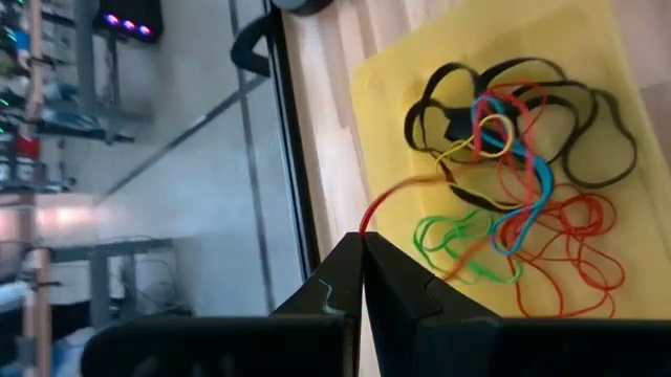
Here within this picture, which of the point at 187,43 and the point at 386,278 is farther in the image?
the point at 187,43

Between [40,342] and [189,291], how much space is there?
105.0 cm

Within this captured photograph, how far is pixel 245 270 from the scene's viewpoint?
6.979ft

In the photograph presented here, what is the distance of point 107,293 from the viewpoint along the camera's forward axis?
2.81m

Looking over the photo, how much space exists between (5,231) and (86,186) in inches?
41.76

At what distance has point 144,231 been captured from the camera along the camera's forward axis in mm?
3324

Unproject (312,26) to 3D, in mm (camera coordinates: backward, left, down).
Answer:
(-440, 33, -215)

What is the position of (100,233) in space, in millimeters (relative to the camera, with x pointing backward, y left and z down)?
(-4258, 3016, 527)

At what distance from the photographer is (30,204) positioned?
158.05 inches

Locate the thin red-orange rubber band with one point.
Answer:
(384,194)

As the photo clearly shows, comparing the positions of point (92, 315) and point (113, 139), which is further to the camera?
point (113, 139)

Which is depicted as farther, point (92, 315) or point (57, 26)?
point (57, 26)

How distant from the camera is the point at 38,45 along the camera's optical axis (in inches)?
112.03

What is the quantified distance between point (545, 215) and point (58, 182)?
18.395 feet

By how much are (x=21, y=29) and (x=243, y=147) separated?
251.1 cm

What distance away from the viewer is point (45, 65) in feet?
9.70

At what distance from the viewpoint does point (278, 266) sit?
1922 mm

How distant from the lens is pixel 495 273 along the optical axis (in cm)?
28.1
